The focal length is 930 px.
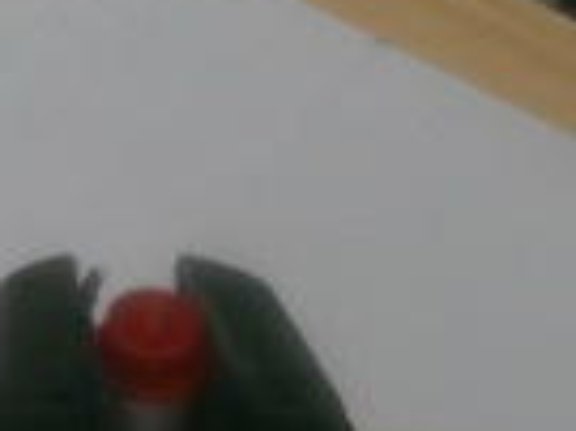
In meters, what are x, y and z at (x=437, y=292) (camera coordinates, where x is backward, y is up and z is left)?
(-0.264, -0.021, -0.038)

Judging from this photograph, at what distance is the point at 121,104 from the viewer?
0.914 feet

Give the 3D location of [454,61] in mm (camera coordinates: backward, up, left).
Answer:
(-370, 55, -57)

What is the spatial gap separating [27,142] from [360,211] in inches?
3.77

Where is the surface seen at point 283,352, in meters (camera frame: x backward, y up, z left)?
(-0.088, -0.013, 0.001)

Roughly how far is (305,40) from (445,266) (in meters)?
0.096

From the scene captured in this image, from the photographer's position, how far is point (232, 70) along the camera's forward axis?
30.3 cm

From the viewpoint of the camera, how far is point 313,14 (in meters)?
0.334

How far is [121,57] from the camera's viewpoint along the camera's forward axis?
292 mm

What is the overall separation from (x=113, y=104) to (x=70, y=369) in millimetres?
204

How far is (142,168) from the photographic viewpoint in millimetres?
263

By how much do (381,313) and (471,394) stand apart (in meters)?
0.029

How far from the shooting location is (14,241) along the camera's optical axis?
0.233m

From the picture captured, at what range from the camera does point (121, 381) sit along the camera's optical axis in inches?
3.43

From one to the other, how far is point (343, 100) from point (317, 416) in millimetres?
234

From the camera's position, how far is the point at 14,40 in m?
0.285

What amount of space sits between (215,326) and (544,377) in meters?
0.180

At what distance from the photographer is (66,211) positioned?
0.244m
